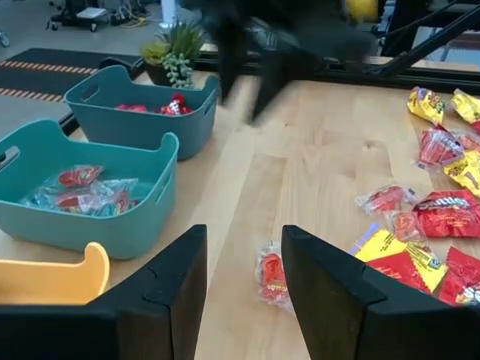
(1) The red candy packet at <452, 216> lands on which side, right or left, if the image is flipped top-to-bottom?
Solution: Right.
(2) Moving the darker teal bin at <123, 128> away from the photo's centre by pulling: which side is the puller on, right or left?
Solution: Left.
